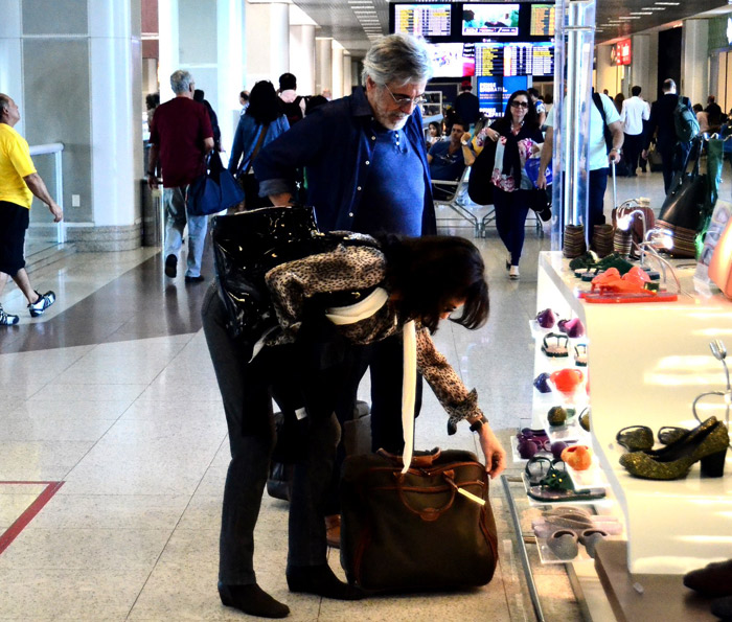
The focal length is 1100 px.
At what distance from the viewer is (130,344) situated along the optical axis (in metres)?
6.48

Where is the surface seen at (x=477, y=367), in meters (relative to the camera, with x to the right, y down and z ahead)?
(0.59, 0.30, 5.85)

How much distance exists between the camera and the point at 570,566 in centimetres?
312

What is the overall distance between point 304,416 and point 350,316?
0.44 meters

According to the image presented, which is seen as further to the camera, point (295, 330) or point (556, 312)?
point (556, 312)

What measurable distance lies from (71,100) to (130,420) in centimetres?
653

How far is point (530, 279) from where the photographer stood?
8.94 meters

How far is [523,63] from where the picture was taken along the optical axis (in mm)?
16078

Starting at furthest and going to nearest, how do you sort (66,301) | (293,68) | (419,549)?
(293,68) > (66,301) > (419,549)

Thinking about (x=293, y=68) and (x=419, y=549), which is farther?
(x=293, y=68)

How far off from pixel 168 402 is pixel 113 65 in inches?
247

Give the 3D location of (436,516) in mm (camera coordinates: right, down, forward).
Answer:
(190, 555, 2953)

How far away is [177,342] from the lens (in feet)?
21.5

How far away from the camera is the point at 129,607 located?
2996 millimetres

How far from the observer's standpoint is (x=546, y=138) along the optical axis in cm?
791

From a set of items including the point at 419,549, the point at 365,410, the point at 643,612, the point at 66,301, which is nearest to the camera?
the point at 643,612

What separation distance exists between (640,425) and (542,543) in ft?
2.10

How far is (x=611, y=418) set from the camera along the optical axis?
263cm

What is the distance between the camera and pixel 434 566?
9.78 feet

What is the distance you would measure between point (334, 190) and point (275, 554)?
1.17 meters

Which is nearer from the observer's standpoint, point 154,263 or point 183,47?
point 154,263

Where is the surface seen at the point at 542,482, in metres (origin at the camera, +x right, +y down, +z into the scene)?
(0.54, 0.52, 3.35)

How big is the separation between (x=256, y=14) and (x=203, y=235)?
15249 millimetres
